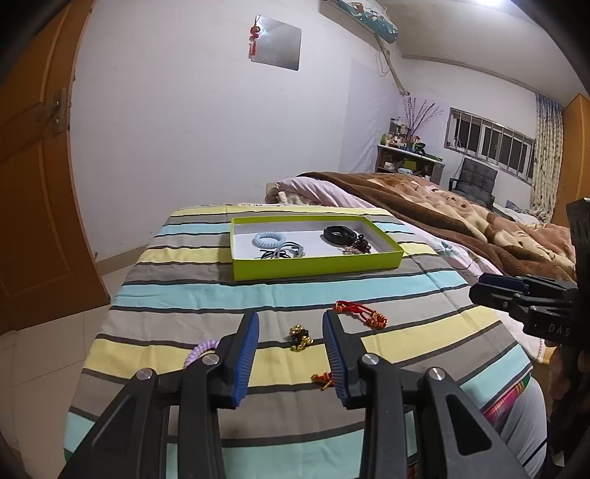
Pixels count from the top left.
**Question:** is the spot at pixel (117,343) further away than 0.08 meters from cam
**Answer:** yes

